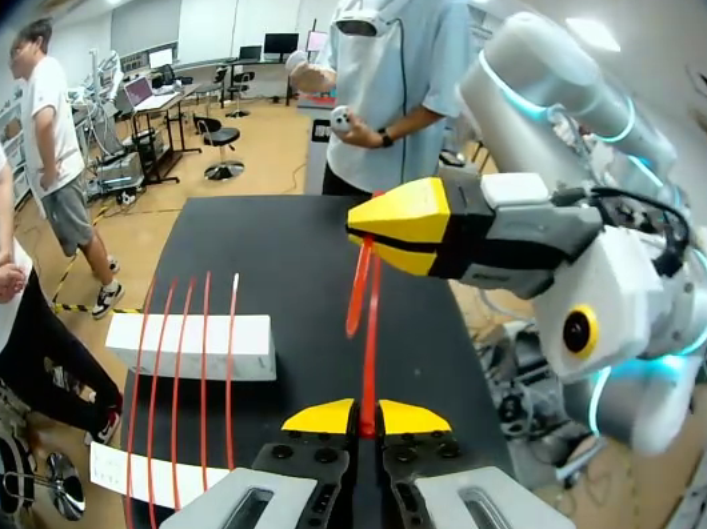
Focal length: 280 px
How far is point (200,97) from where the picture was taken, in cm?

354.4 centimeters, roughly.

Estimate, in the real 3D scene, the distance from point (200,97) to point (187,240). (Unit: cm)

I get 450.4 centimeters.

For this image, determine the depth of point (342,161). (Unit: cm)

Maybe 83.8 centimeters.

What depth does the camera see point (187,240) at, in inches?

24.1 inches, roughly.

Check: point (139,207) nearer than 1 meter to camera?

Nope

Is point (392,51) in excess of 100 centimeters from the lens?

Nope

